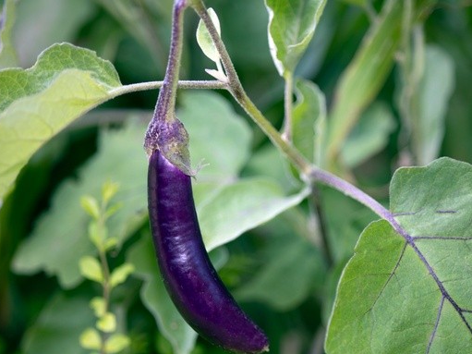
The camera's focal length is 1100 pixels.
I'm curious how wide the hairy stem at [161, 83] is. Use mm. It's about 4 mm across.
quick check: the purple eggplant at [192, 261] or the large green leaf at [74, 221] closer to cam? The purple eggplant is the nearer one.
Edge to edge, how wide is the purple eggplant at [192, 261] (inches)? Close to 1.0 in.
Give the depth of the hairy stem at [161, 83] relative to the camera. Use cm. Roughly 56.4 cm from the viewpoint.
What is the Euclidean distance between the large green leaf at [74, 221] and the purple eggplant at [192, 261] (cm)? Just about 24.6 cm.
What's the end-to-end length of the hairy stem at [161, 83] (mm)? Looks like 62 mm.
